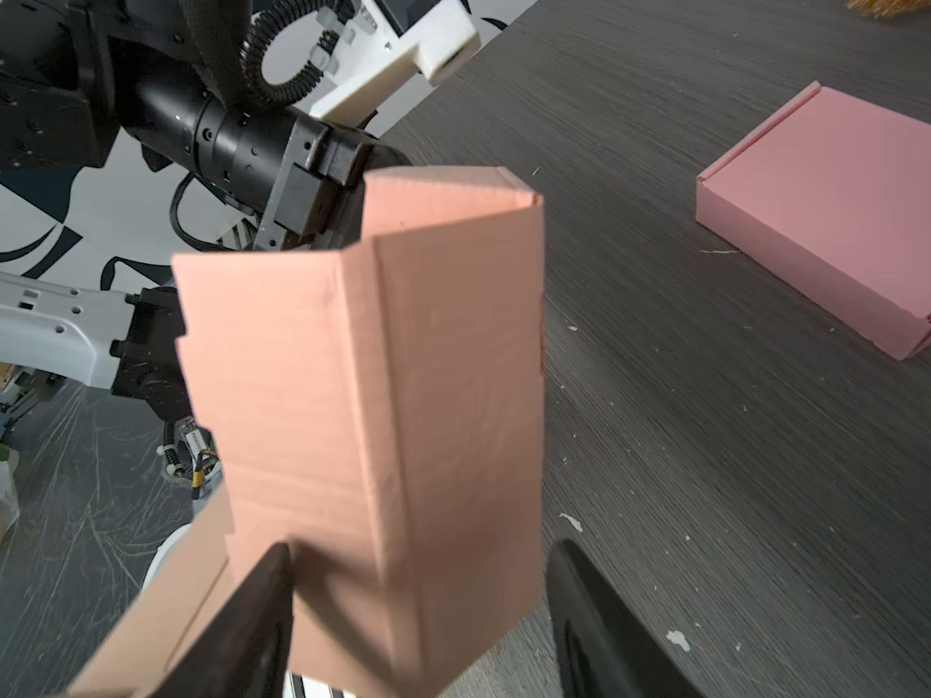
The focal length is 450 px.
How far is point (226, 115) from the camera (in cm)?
22.4
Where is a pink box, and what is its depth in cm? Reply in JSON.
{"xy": [890, 215], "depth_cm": 25.5}
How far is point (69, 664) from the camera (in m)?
0.427
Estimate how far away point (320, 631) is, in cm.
9.2
